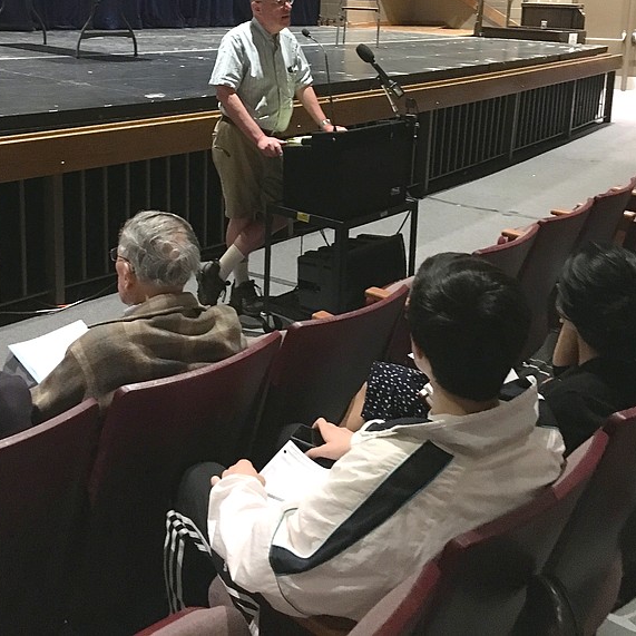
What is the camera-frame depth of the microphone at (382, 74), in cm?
287.9
